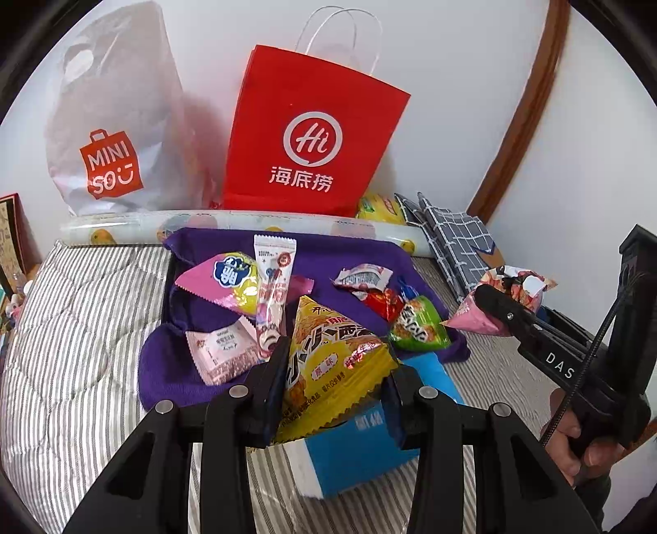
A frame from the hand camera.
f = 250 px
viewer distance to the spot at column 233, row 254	0.231 meters
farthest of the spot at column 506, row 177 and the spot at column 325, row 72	The spot at column 506, row 177
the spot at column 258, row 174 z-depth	0.330 meters
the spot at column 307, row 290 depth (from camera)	0.266 meters
